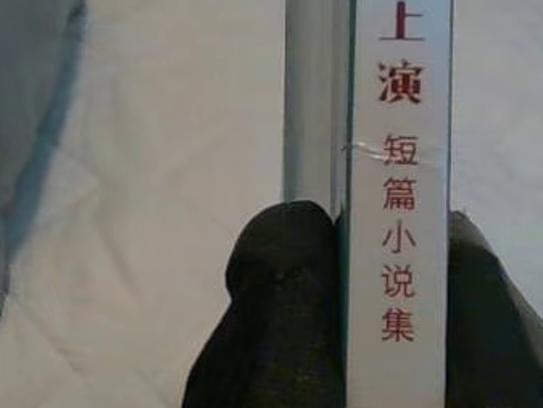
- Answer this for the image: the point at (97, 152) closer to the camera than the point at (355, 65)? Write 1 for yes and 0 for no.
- 0
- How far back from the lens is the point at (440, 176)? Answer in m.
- about 0.067 meters
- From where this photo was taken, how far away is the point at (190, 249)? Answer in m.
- about 0.378 meters
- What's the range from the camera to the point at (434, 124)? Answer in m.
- about 0.068 meters
